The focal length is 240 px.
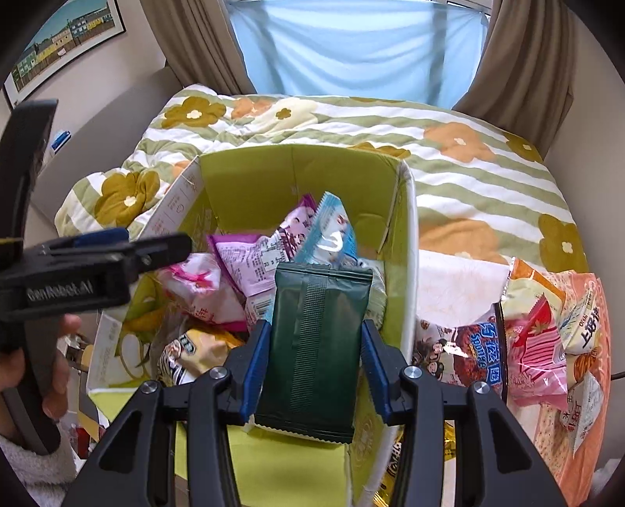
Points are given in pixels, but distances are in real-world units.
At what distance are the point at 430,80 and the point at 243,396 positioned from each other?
56.43 inches

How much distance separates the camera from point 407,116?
747 millimetres

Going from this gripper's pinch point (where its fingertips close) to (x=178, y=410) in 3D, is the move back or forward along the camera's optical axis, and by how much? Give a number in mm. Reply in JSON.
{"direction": "back", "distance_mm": 67}

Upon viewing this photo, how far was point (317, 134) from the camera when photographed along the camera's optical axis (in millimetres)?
750

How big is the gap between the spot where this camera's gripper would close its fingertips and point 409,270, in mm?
75

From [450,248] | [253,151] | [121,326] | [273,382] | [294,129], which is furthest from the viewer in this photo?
[294,129]

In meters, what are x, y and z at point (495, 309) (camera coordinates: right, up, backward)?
(0.186, -0.046, -0.191)

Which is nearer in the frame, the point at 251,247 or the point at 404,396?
the point at 404,396

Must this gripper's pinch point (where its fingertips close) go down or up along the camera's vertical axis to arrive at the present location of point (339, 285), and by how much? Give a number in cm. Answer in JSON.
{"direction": "up", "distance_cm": 2.6}

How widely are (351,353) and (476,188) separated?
0.682 meters

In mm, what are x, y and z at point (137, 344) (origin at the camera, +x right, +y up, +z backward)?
(-187, -85, -193)

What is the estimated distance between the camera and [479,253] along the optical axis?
46.4 cm

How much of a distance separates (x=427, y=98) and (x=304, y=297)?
4.562 ft

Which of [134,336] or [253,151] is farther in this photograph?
[253,151]

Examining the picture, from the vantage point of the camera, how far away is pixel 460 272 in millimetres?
270

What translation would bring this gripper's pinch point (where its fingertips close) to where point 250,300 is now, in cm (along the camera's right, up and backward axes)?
(-5.5, 0.6, -6.9)

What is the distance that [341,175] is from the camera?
0.239 meters

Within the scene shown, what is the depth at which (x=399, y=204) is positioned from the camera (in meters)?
0.208

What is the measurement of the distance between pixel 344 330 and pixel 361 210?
0.176 metres

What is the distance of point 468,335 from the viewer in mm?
173

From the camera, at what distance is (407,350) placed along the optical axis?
0.413ft

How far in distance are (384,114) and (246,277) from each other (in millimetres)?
883

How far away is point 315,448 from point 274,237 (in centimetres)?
19.5

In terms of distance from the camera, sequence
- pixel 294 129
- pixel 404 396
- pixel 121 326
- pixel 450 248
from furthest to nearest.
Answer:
pixel 294 129 → pixel 450 248 → pixel 121 326 → pixel 404 396

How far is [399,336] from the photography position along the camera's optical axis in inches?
5.38

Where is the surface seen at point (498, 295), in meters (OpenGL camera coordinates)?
(0.239, -0.039, -0.241)
